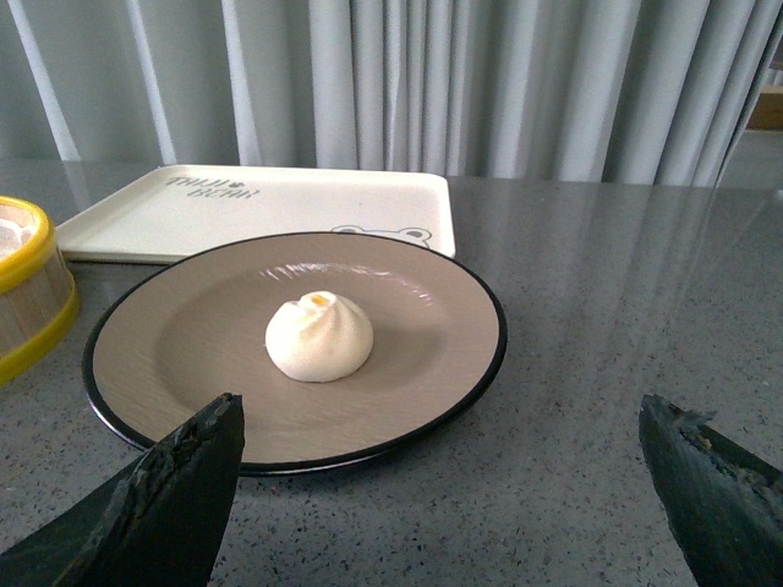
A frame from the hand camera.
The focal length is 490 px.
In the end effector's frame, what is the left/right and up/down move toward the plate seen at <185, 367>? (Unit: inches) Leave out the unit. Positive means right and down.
[-5, 4]

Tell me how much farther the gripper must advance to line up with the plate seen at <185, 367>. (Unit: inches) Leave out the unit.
5

